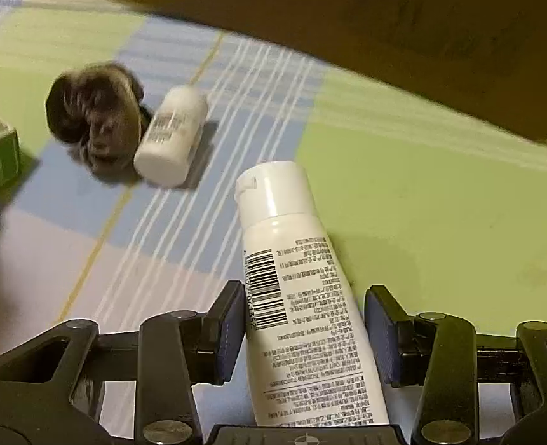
Between point x=39, y=253 and point x=232, y=328, the greater distance from the camera belongs to point x=39, y=253.
A string stretched from point x=39, y=253 to point x=232, y=328 would measure 152 millimeters.
The vector from point x=256, y=392 to point x=280, y=310 has a length of 24 millimeters.
From the lens, point x=355, y=82 is about 264 millimeters away.
From the lens, point x=462, y=242 is about 208 millimeters away.
The 3D distance between point x=355, y=82 and point x=462, y=242 comes to 114 millimeters.
The distance from the camera to point x=159, y=181 comes out to 232 millimeters.
